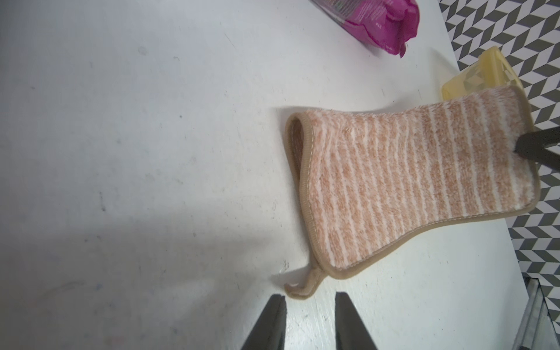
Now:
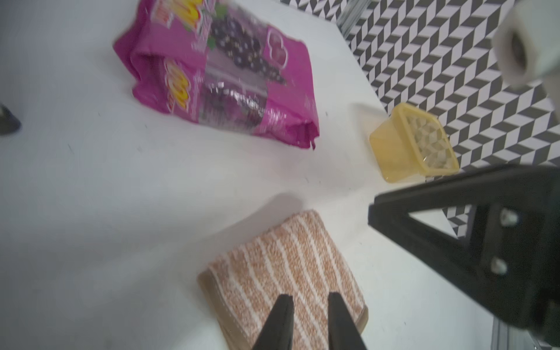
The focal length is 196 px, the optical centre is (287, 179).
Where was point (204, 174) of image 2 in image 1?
[299, 40]
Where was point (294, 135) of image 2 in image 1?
[387, 33]
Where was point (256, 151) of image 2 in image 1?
[343, 45]
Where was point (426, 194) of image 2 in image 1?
moved
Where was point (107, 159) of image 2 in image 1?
out of view
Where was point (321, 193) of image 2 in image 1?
hidden
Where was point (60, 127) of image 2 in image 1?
out of view
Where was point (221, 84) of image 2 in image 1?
out of view
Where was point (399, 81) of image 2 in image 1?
[485, 41]
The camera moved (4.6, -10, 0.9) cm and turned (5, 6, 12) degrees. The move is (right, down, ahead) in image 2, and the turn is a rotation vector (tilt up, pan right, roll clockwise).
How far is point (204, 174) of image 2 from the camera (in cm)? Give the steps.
In image 1: (299, 40)
Lens distortion: small, but non-square pixels can throw off triangulation
Depth ~ 18.5 cm
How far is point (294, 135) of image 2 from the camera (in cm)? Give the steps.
In image 1: (387, 33)
Lens distortion: small, but non-square pixels can throw off triangulation
Depth ~ 23.1 cm
